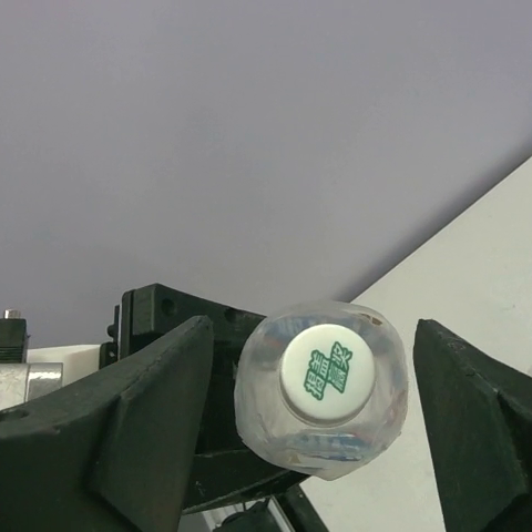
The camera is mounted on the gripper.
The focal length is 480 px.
[INFO] lens-to-white cap distance: 6 inches
